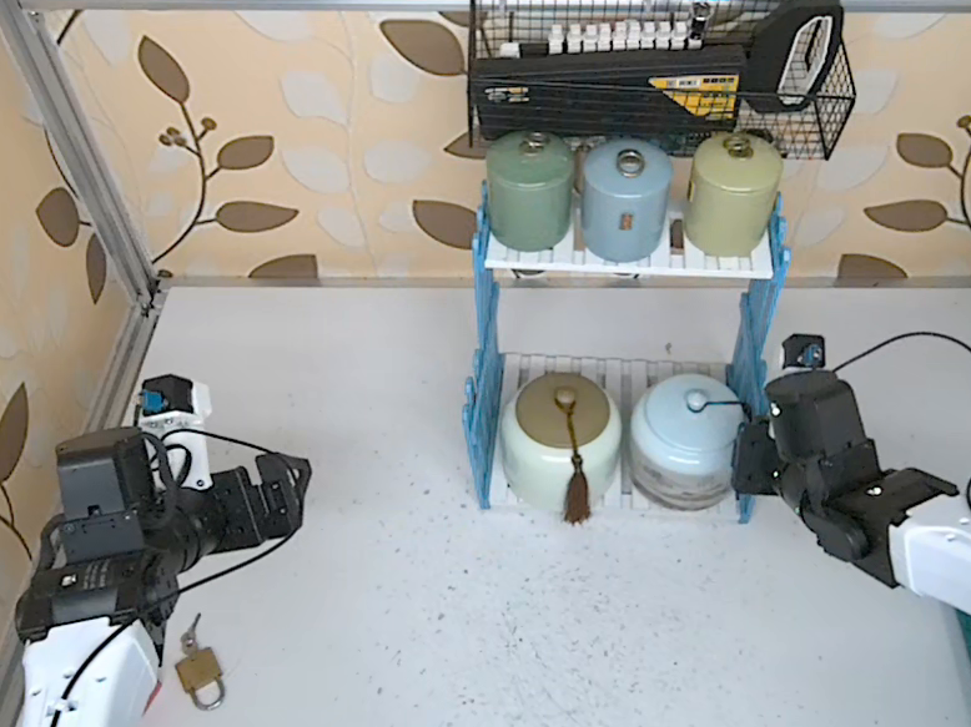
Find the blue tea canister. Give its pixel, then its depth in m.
(625, 192), 0.810 m
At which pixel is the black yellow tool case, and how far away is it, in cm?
(717, 89), 83.5 cm
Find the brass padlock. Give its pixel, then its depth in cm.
(200, 671), 89.3 cm
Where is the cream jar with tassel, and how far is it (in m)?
(561, 430), 0.928 m
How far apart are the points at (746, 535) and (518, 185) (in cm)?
45.7
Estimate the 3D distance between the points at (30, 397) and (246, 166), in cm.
36.5
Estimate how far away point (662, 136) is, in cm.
89.0
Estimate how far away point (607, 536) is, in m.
0.995
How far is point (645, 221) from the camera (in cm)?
82.3
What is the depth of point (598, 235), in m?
0.857
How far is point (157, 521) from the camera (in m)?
0.648
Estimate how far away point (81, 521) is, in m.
0.603
